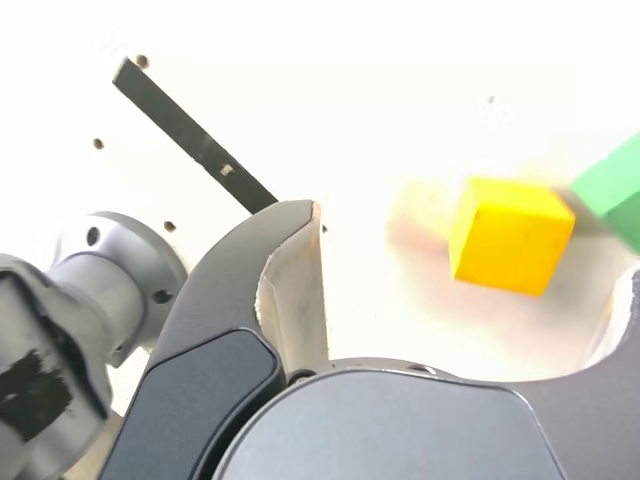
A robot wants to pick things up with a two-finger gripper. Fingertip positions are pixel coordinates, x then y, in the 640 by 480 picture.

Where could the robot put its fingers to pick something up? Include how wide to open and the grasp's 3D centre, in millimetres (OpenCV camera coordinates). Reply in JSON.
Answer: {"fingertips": [[441, 159], [565, 272]], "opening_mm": 88, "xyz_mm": [94, -11, 194]}

